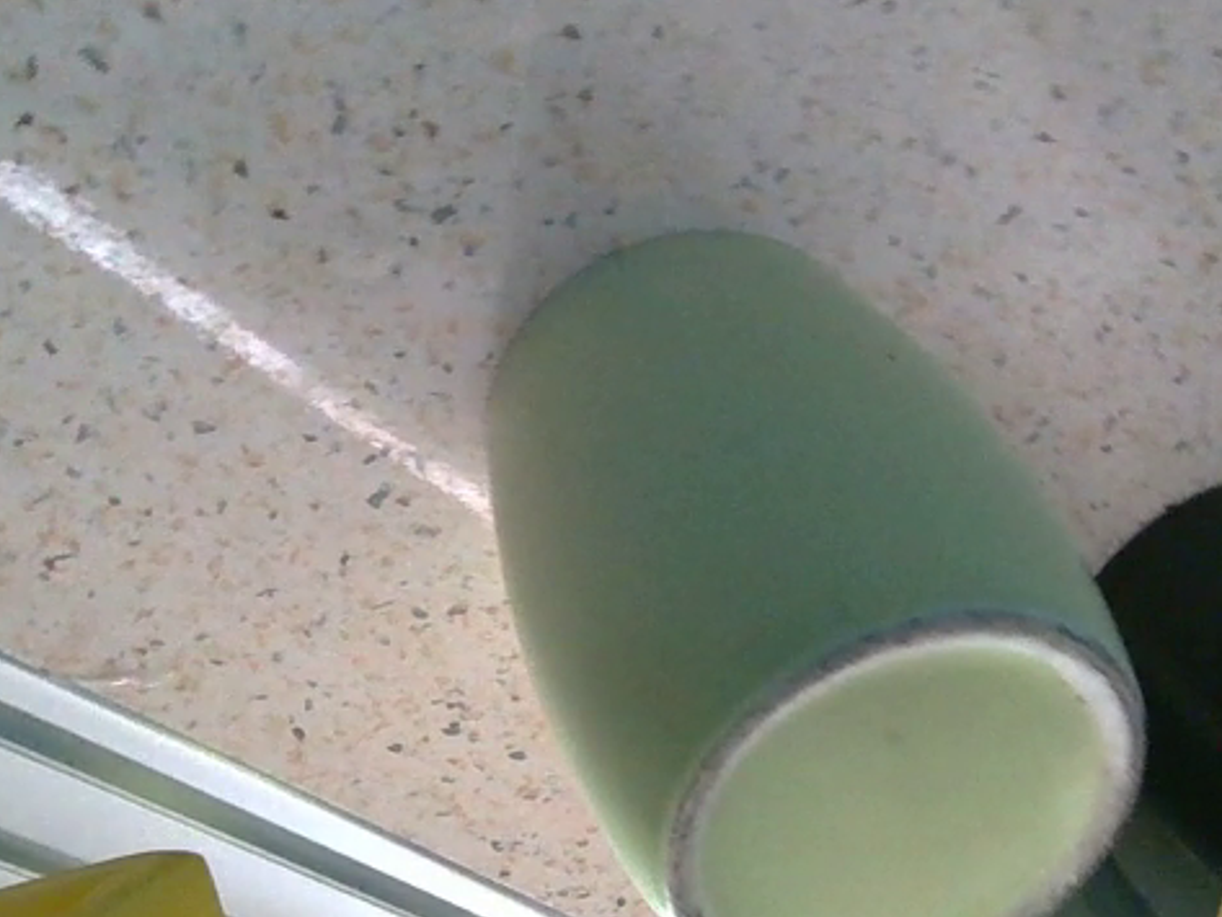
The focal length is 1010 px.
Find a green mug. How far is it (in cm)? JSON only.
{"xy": [830, 662], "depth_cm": 9.8}
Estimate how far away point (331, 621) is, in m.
0.199
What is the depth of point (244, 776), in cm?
21.2
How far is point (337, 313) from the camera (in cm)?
17.0
